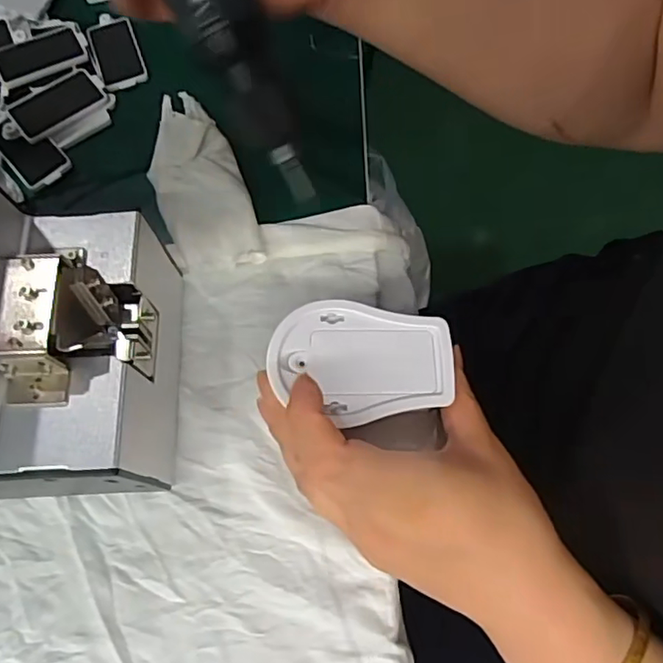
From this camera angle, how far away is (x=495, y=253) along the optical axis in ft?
3.703

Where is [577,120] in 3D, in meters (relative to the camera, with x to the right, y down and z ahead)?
(0.146, -0.125, 0.339)

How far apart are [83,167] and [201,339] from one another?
0.494 ft

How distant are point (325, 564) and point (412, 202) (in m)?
0.875

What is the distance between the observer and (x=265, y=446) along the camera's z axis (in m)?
0.311

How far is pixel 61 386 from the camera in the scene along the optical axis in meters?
0.246

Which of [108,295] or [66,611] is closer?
[108,295]

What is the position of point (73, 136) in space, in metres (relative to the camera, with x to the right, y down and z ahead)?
(-0.174, -0.131, 0.383)

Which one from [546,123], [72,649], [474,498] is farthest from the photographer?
[546,123]

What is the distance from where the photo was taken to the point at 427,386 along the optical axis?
10.88 inches

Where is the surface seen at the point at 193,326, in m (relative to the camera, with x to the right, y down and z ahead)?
(-0.082, -0.003, 0.340)

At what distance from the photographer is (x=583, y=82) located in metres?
0.319

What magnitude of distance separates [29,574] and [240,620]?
112 millimetres

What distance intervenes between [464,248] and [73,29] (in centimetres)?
84.8

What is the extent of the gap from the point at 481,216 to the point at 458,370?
33.64 inches

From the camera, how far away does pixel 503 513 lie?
24.2cm

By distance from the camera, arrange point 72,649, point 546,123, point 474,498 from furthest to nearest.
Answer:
point 546,123 → point 72,649 → point 474,498

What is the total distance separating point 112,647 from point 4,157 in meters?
0.306

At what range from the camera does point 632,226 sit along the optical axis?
1067mm

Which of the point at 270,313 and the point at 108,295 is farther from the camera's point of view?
the point at 270,313

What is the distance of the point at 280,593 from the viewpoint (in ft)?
0.941

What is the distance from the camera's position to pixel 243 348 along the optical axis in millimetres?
333

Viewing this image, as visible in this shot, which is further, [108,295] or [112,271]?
[112,271]
